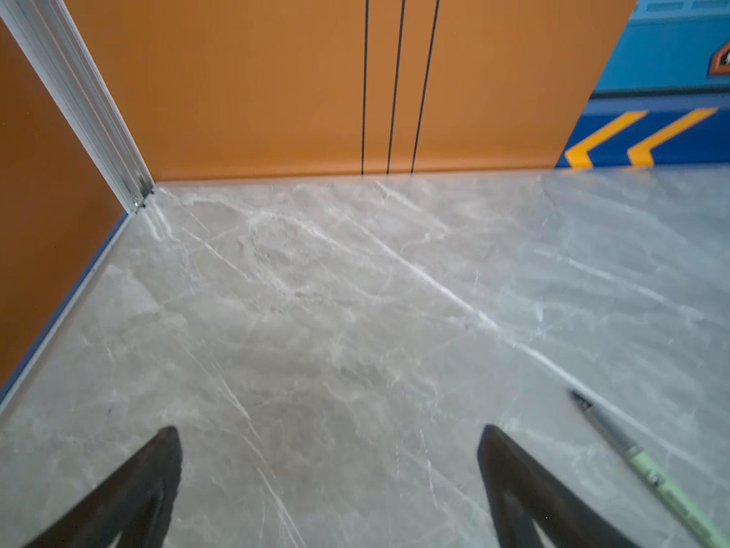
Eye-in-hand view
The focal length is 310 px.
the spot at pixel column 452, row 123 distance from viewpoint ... 41 cm
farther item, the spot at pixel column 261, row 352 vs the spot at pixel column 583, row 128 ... the spot at pixel column 583, row 128
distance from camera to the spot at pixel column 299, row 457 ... 21 cm
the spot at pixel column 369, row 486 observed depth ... 20 cm
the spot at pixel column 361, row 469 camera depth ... 20 cm
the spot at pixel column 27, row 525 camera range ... 17 cm
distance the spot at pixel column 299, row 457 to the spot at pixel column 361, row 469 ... 4 cm
